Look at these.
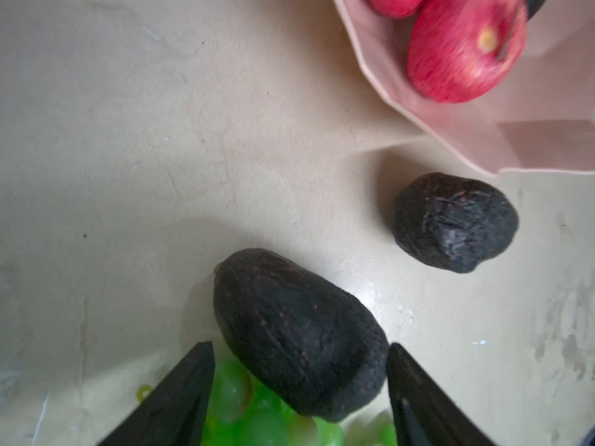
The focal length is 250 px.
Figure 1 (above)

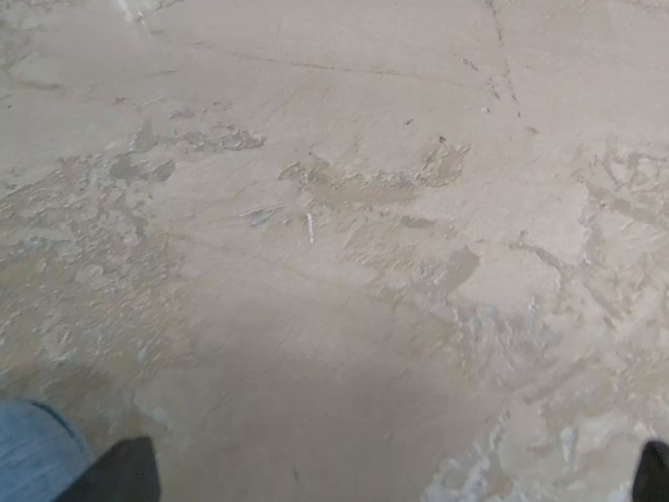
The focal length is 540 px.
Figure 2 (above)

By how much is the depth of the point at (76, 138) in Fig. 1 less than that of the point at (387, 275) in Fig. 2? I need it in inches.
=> 3.1 inches
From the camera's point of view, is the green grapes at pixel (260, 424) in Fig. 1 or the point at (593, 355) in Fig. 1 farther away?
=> the point at (593, 355) in Fig. 1
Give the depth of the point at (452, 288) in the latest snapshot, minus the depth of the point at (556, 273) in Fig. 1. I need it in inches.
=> -1.7 inches
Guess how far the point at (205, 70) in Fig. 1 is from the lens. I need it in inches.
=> roughly 5.1 inches
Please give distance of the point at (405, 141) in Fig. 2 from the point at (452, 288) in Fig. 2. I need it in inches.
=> roughly 2.5 inches
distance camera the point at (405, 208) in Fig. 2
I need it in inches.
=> roughly 8.0 inches
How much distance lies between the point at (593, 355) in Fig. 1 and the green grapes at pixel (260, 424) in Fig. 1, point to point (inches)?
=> roughly 13.6 inches
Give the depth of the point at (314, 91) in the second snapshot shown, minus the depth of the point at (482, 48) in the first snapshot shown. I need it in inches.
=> 3.9 inches
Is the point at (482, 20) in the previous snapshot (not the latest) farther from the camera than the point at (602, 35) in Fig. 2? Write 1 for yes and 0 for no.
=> 0
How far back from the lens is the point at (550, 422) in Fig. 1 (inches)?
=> roughly 8.9 inches
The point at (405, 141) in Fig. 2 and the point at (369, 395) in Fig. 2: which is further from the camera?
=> the point at (405, 141) in Fig. 2
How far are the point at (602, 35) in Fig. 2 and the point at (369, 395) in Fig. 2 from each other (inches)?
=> roughly 7.5 inches
